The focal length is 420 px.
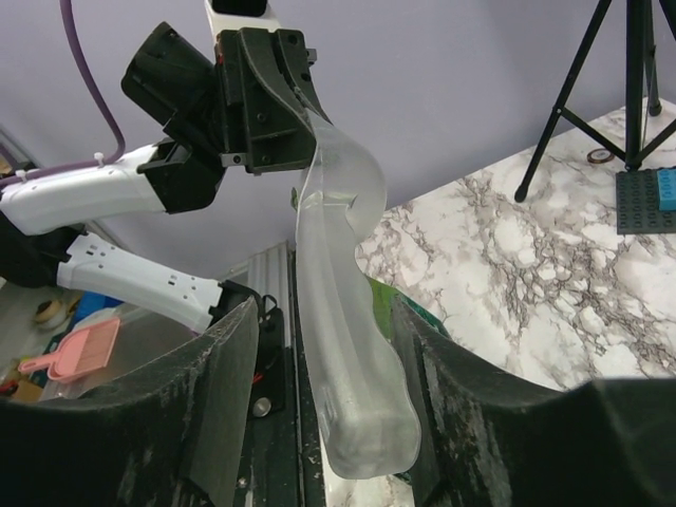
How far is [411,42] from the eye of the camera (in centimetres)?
66.9

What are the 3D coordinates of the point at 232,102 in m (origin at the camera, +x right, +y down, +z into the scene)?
(-0.077, -0.109, 0.294)

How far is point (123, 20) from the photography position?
0.59 metres

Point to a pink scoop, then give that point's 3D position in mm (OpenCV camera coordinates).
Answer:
(85, 349), at (-551, 201, 884)

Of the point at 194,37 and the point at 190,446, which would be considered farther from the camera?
the point at 194,37

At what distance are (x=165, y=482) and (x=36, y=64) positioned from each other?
0.76 meters

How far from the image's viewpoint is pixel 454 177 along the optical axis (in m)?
0.83

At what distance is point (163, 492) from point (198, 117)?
1.112 feet

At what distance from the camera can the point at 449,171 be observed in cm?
82.2

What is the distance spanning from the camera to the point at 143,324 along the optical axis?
0.89 metres

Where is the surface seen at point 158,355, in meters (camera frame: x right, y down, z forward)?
(-0.350, 0.192, 0.793)

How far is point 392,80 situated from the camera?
70.3cm

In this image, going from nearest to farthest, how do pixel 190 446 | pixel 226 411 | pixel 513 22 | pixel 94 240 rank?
pixel 190 446, pixel 226 411, pixel 94 240, pixel 513 22

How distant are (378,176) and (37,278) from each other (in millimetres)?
492

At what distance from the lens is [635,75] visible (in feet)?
1.73

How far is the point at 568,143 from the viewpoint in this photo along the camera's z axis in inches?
29.17

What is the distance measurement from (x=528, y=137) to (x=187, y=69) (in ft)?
2.25

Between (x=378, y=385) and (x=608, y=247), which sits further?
(x=608, y=247)
